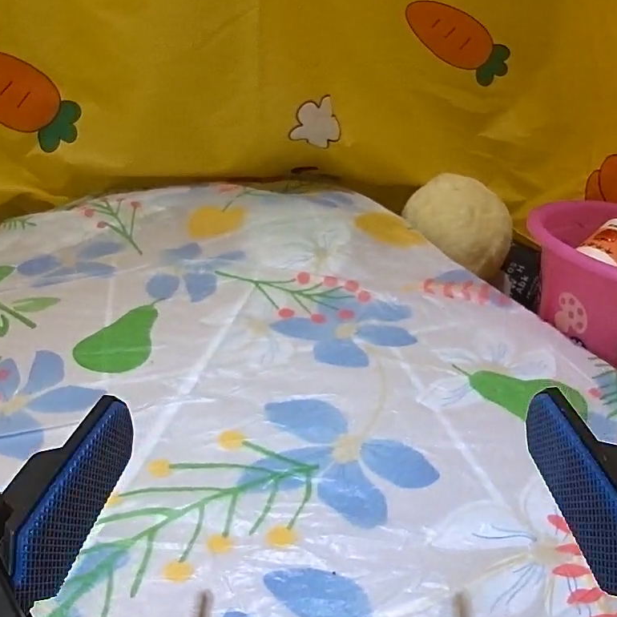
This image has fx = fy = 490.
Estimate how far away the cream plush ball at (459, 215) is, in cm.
59.3
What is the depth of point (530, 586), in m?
0.175
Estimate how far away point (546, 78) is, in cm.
63.6
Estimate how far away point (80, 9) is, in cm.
42.0
